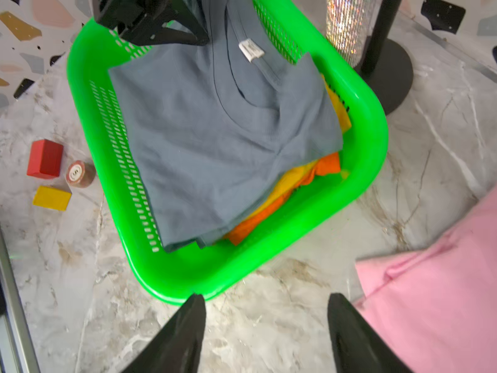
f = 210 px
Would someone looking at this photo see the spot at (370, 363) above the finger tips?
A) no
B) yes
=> A) no
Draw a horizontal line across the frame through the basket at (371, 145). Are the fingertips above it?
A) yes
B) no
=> B) no
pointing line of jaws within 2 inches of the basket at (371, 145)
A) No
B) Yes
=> A) No
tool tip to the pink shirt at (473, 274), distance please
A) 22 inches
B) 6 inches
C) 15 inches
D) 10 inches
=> D) 10 inches
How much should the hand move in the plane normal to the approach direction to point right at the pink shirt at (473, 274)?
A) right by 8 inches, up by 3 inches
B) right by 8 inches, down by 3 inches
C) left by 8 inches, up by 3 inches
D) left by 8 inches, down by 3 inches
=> B) right by 8 inches, down by 3 inches
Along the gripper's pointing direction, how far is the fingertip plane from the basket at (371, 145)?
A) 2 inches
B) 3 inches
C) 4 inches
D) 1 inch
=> C) 4 inches
